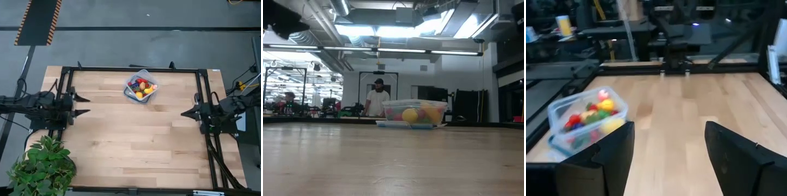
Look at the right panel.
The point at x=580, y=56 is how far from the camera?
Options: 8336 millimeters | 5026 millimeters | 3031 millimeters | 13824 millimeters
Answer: 3031 millimeters
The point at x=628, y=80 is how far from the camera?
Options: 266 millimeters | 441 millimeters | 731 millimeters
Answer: 731 millimeters
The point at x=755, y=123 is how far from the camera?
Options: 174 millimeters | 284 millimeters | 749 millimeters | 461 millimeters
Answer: 461 millimeters
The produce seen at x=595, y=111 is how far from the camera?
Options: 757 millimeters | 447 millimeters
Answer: 447 millimeters
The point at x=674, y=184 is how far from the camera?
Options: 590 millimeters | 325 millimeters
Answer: 325 millimeters
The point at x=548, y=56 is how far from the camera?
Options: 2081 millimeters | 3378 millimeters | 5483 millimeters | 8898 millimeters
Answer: 3378 millimeters
